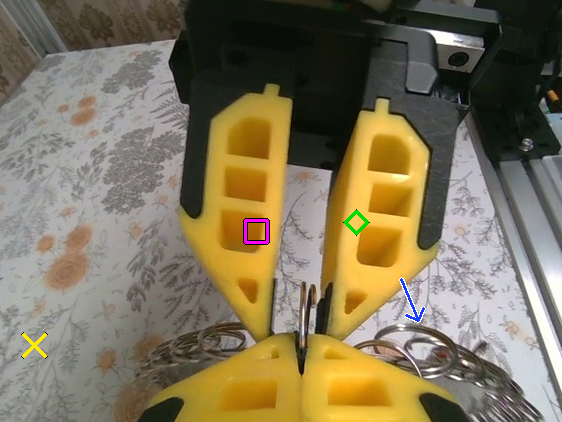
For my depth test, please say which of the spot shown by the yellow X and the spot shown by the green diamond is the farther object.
I'd go with the spot shown by the yellow X.
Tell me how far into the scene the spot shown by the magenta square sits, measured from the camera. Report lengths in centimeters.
Depth: 10.0 cm.
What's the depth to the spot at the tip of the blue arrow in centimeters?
Somewhere near 30.3 cm.
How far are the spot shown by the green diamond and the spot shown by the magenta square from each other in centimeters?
Somewhere around 2.6 cm.
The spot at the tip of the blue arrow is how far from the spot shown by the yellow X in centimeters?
Straight line: 34.2 cm.
